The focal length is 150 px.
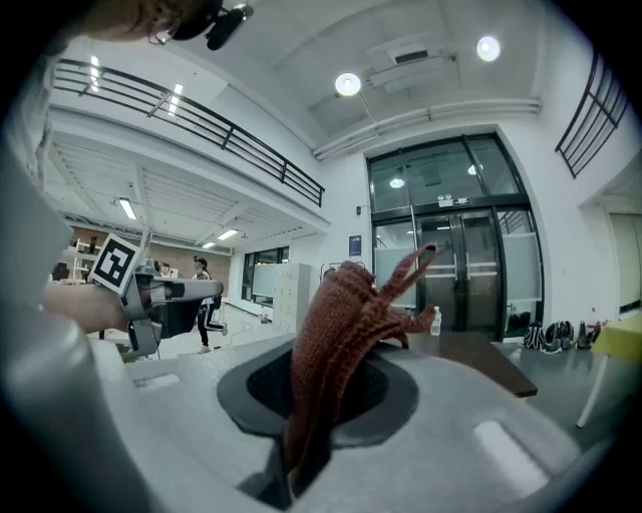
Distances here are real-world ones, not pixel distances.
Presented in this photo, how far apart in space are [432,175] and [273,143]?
3.54 m

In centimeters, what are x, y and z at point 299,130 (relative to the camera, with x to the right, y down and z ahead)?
(-57.3, -323.6, 315.1)

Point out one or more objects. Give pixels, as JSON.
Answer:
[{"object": "rust-red knitted cloth", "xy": [346, 331]}]

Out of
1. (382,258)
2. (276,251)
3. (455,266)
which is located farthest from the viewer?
(276,251)

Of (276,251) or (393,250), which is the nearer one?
(393,250)

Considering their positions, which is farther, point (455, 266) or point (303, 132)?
point (303, 132)

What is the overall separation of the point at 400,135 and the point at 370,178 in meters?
1.34

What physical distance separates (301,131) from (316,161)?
956 mm

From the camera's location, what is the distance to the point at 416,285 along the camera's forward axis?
2.60m

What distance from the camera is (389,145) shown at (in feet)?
10.11

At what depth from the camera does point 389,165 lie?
10.852 feet

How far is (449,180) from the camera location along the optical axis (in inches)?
96.33

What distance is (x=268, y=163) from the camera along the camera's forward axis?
8.321 ft

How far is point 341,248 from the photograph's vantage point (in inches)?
132.72

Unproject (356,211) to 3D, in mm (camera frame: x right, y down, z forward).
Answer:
(767, -1037, 3250)

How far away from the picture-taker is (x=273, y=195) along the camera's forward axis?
2443 millimetres

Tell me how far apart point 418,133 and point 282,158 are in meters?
3.19

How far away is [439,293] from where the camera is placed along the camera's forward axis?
2363mm
